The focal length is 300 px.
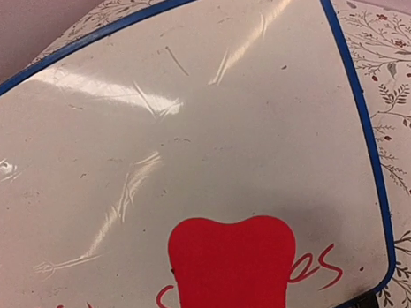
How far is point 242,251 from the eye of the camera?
84 mm

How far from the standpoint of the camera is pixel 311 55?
142 mm

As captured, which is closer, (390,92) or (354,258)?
(354,258)

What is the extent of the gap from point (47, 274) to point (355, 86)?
21.0 centimetres

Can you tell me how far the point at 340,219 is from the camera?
15.6 cm

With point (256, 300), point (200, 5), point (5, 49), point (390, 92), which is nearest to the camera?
point (256, 300)

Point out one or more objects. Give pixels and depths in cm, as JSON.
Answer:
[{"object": "eraser", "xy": [231, 278], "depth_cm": 8.2}, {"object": "whiteboard", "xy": [170, 128], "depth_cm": 14.8}]

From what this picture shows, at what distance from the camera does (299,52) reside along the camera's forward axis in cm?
14.2

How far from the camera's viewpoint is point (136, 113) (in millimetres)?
146

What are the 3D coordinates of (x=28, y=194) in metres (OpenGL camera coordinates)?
(-0.102, -0.022, -0.152)

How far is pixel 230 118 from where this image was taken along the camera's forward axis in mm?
147

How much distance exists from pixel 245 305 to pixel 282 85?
0.106 meters

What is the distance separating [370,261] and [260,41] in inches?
5.82

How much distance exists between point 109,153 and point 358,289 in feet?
0.570

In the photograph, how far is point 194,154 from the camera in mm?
150

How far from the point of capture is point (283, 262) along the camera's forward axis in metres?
0.080

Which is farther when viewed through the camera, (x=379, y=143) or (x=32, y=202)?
(x=379, y=143)

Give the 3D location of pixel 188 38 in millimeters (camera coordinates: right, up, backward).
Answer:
(-9, 57, -140)
